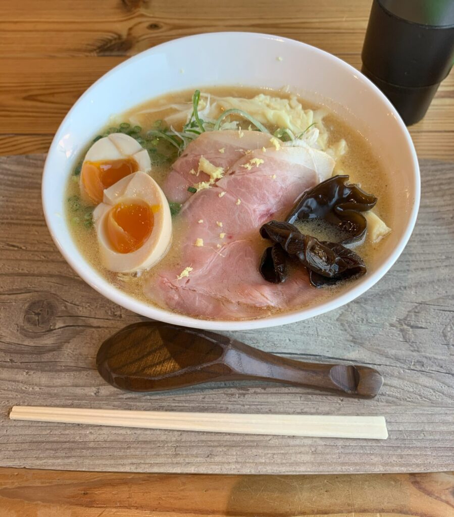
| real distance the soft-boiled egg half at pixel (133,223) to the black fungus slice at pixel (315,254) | 10.5 cm |
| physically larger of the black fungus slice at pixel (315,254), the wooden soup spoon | the wooden soup spoon |
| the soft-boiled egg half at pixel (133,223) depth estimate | 36.2 cm |
